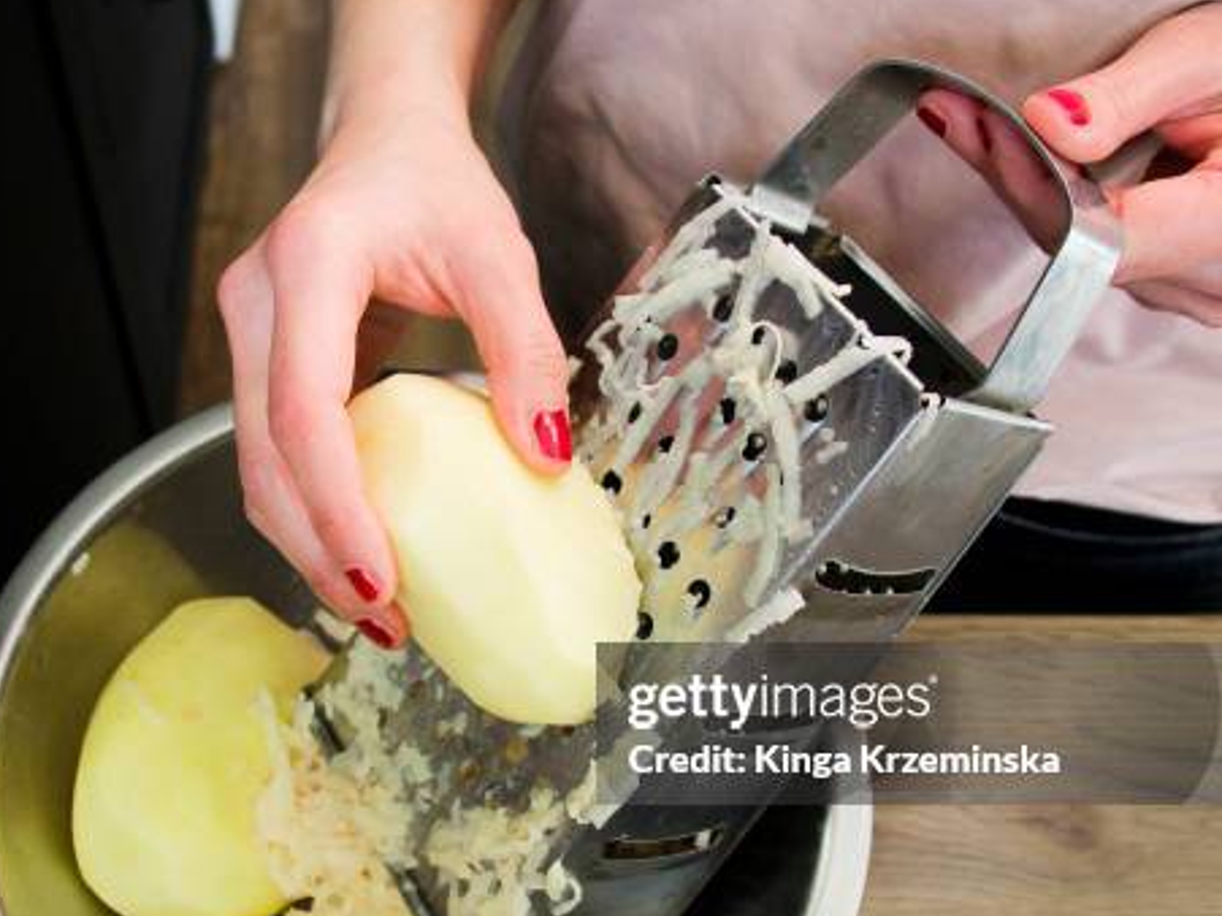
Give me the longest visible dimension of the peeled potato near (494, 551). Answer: 0.090 metres.
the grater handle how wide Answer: 0.072 metres.
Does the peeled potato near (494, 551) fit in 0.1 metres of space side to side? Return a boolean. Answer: True
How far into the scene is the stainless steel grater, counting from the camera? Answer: 0.479 metres.
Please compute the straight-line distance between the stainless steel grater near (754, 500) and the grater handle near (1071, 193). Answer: 0.094 metres.
